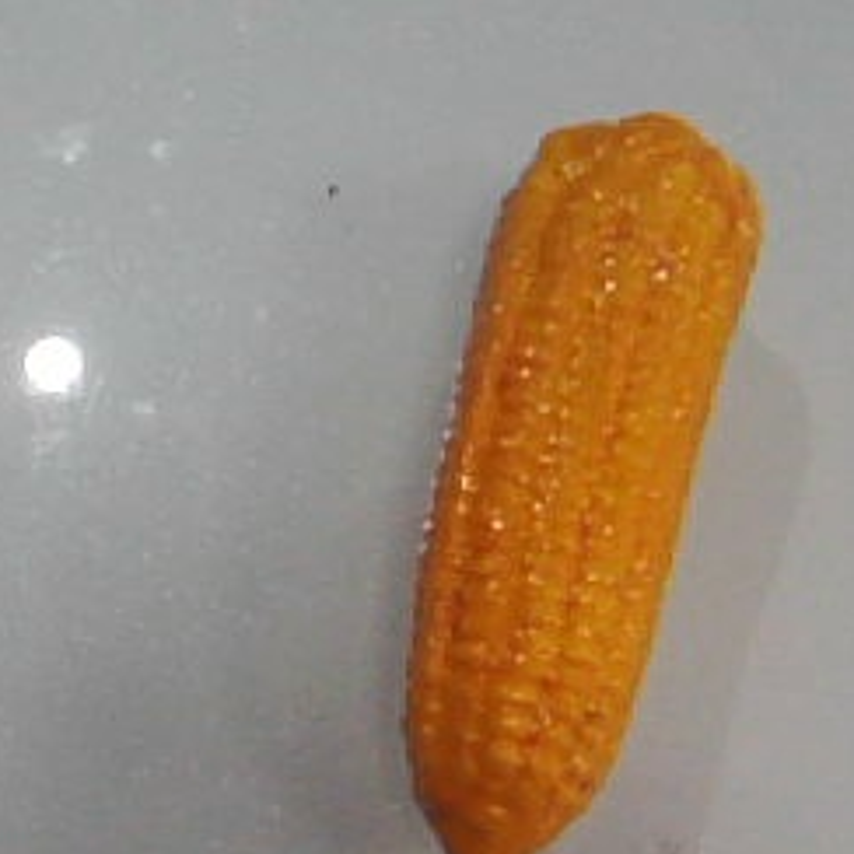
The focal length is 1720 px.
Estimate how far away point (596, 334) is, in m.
0.289
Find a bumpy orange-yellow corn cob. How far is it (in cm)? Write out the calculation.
Pixel: (624, 246)
Edge pixels: (447, 462), (677, 524)
Span in pixels = sqrt((677 - 447)**2 + (524 - 462)**2) = 238 px
Actual span ~ 3.9 cm
Distance = focal length * actual span / span in pixels = 1720 * 3.9 / 238 = 28.2 cm
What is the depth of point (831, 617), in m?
0.311
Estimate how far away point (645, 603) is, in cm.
28.4
